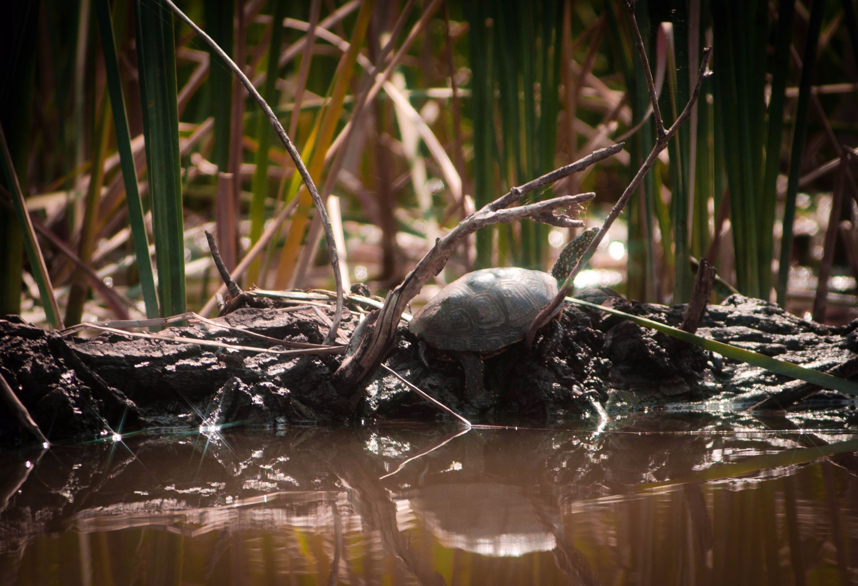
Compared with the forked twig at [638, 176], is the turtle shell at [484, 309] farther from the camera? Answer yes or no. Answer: Yes
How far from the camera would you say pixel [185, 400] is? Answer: It's 74.4cm away.
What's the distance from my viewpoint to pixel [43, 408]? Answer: Looks like 69.2cm.
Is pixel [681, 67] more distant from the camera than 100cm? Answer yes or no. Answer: No
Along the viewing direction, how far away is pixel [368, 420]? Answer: Maybe 74.9cm.
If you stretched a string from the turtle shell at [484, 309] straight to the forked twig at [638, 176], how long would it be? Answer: About 23.4cm, straight-line.
